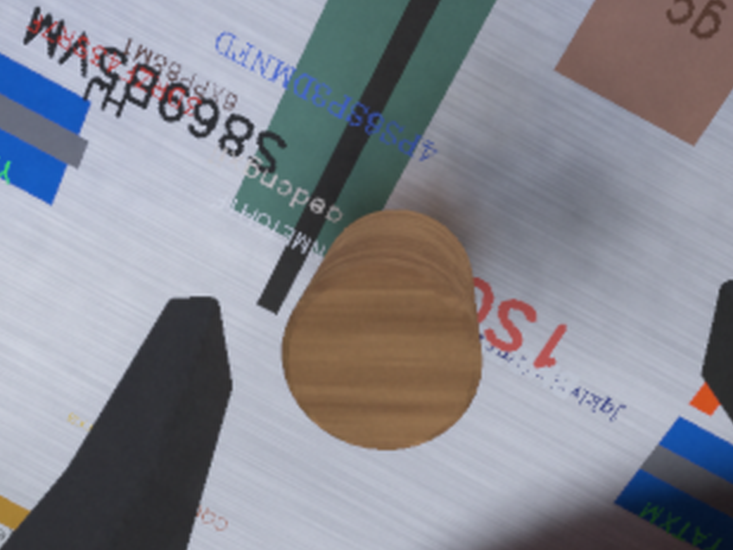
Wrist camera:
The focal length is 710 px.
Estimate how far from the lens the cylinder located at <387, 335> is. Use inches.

The depth is 3.8 in.

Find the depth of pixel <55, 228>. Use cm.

It's about 13.7 cm away.

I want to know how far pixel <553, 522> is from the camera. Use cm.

Looks like 14.5 cm.

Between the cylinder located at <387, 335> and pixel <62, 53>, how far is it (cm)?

approx 8.2 cm

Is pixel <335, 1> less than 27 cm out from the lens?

yes

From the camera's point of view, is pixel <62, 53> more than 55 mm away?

yes

